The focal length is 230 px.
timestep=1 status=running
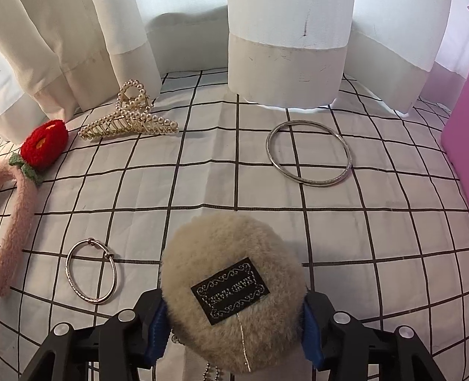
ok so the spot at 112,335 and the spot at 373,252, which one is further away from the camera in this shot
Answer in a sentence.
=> Of the spot at 112,335 and the spot at 373,252, the one farther from the camera is the spot at 373,252.
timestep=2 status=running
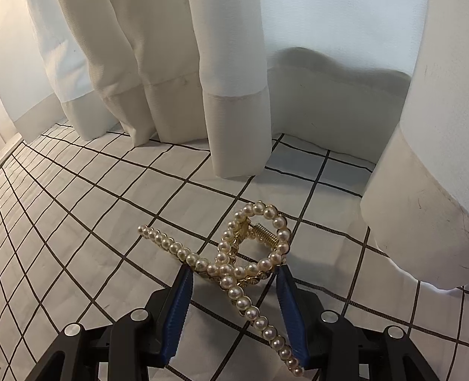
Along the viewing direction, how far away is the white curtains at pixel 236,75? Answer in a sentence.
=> In camera coordinates, the white curtains at pixel 236,75 have a depth of 13.5 centimetres.
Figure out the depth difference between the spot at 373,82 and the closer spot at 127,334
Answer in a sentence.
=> The difference in camera distance, the spot at 373,82 minus the spot at 127,334, is 8.8 centimetres.
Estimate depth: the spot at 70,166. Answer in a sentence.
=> The image puts the spot at 70,166 at a depth of 21.8 centimetres.
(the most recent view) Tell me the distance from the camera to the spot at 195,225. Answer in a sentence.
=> Looking through the camera, the spot at 195,225 is about 14.8 centimetres away.
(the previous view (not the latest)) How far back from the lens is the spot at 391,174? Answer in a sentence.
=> The distance between the lens and the spot at 391,174 is 16.9 centimetres.
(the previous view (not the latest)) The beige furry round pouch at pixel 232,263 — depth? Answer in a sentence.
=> The camera sees the beige furry round pouch at pixel 232,263 at a depth of 8.1 centimetres.
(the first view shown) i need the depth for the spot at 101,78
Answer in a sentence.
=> The image puts the spot at 101,78 at a depth of 22.8 centimetres.
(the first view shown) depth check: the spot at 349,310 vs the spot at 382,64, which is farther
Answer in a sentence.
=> Comparing the spot at 349,310 with the spot at 382,64, the object at greater depth is the spot at 382,64.
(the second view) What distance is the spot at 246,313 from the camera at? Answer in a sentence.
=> The scene depth at the spot at 246,313 is 9.2 centimetres.
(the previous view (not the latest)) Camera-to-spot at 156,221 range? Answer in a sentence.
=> The distance between the lens and the spot at 156,221 is 15.3 centimetres.
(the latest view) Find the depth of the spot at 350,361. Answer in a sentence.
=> The distance between the lens and the spot at 350,361 is 4.7 centimetres.
